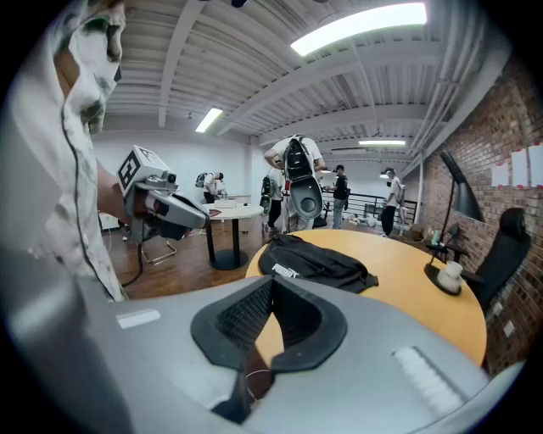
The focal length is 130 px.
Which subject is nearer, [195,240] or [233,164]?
[195,240]

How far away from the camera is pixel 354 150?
160.55 inches

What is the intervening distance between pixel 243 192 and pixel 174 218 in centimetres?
482.1

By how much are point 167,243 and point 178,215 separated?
2.554 m

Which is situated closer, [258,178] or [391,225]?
[391,225]

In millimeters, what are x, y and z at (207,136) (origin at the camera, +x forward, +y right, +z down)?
(3428, -2086, -2474)

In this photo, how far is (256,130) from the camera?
3.974 meters

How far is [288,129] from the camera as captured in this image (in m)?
3.481

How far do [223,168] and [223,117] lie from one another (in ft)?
5.321

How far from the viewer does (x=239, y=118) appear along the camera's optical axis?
258.9 cm

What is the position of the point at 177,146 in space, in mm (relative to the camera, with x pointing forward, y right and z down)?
(2895, -2717, -1935)

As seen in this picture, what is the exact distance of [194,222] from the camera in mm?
172

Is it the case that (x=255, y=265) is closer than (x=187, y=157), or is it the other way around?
(x=255, y=265)

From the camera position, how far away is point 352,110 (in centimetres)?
214.5

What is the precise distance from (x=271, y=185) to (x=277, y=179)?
0.524 ft

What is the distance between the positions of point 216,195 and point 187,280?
8.468ft

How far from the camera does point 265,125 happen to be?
3.584 m

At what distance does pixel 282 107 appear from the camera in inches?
102.75

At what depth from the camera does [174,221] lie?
0.165 meters

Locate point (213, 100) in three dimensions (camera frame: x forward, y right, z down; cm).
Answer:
(216.8, -135.5, -256.9)

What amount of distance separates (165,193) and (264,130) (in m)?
4.744

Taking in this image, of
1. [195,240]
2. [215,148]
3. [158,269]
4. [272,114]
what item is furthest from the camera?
[215,148]

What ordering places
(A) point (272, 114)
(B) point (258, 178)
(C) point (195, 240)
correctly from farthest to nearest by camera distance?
(B) point (258, 178), (A) point (272, 114), (C) point (195, 240)
